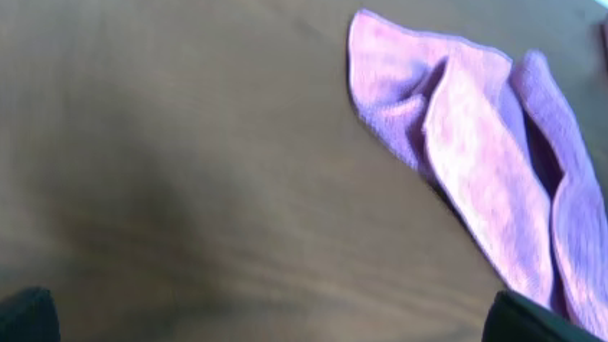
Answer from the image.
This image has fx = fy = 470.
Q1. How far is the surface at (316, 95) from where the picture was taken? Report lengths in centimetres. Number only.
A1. 29.4

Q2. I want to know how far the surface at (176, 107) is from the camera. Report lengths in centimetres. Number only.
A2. 23.3

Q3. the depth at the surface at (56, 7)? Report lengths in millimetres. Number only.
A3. 217

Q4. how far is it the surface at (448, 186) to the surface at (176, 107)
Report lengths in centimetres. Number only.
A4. 17.8

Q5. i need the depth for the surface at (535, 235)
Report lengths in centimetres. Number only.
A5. 33.3

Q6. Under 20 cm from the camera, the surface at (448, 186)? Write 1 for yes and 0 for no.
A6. 0

